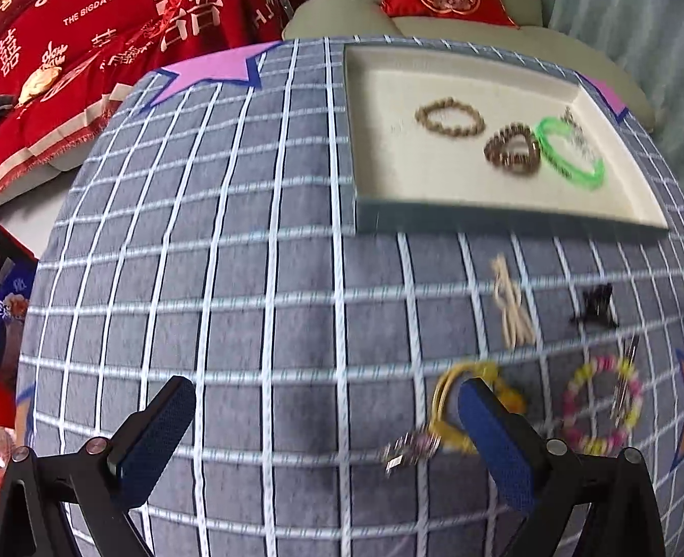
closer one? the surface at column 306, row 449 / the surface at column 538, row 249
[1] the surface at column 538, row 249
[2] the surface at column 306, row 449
2
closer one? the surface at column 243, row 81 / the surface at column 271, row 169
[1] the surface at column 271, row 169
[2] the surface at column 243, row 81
1
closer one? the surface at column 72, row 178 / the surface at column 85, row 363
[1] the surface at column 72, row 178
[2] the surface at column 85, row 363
2
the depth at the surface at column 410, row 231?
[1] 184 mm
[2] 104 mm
1
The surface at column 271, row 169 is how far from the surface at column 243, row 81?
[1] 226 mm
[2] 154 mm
2
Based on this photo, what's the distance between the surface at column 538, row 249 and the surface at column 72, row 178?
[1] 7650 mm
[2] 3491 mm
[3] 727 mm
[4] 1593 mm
4
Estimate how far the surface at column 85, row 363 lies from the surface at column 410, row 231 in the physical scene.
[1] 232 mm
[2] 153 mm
1
